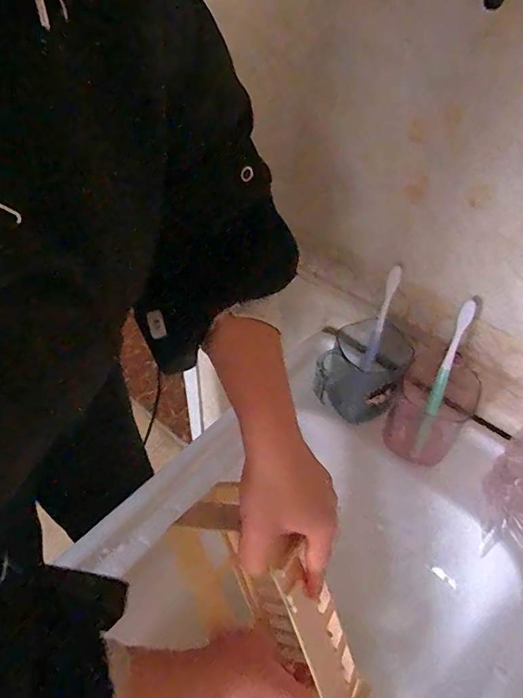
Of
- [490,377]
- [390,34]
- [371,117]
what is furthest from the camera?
[490,377]

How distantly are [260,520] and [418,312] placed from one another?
12.37 inches

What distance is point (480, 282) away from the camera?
453 millimetres

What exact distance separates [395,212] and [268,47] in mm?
216

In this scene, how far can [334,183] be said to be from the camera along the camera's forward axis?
0.508 meters

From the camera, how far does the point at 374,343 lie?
1.719 feet

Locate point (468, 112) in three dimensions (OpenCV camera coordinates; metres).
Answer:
(0.172, -0.195, 0.368)

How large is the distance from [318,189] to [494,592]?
18.46 inches

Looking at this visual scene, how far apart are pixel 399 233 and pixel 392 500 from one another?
30.6cm

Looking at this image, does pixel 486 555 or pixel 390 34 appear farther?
pixel 486 555

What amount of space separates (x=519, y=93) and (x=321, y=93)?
19.7 centimetres

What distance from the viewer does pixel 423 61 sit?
0.373m

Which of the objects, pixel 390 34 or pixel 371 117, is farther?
pixel 371 117

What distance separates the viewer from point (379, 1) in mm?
373

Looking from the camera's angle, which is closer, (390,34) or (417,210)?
(390,34)

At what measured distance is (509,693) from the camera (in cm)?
43.4

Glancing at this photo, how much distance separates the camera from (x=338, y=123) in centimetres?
47.0

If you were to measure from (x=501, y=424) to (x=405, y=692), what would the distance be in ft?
1.012

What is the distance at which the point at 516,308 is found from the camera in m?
0.443

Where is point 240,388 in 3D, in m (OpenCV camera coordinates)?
(-0.015, 0.030, 0.339)

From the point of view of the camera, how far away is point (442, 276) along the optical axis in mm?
478

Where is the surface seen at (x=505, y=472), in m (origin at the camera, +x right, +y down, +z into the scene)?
(0.220, 0.111, 0.404)

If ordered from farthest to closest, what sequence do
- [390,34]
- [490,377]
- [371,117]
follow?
[490,377]
[371,117]
[390,34]
